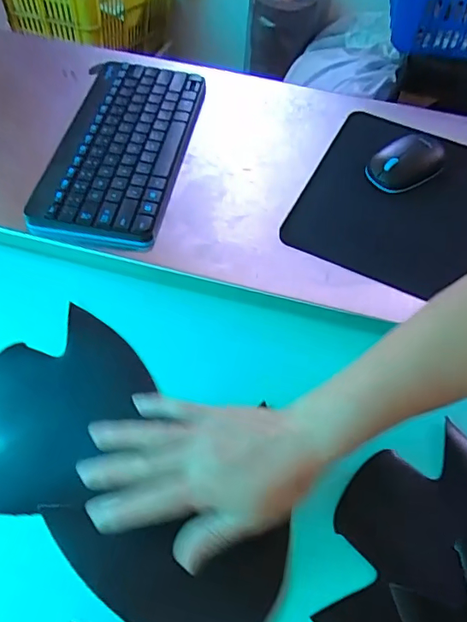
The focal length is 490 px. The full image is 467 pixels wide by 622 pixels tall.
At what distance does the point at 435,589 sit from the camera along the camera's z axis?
0.37 metres

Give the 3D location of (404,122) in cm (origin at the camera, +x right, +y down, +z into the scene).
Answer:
(22.0, -24.3, 63.4)

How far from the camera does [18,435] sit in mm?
426

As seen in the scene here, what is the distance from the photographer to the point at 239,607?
0.36 meters

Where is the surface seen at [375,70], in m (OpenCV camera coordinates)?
(0.360, -0.612, 1.249)

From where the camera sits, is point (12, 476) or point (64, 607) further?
point (12, 476)

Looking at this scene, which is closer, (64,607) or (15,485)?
(64,607)

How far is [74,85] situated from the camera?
669mm

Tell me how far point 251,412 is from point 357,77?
112.6 cm

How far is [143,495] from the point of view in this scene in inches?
13.82

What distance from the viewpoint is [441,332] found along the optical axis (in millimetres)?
353

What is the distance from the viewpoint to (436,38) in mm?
952

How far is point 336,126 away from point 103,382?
43.3cm

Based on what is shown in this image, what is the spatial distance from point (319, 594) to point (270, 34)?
154.8cm

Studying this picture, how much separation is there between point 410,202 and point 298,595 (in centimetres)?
42.0

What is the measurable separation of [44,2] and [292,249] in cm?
125.1

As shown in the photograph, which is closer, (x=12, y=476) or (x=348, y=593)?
(x=348, y=593)

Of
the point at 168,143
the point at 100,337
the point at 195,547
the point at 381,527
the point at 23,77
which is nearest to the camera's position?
the point at 195,547

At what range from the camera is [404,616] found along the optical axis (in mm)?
362

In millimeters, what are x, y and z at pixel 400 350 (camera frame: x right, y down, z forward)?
(121, 29, 356)

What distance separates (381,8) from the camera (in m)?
1.43

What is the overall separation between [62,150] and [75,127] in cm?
4.3

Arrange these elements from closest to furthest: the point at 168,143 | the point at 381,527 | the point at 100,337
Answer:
the point at 381,527 → the point at 100,337 → the point at 168,143
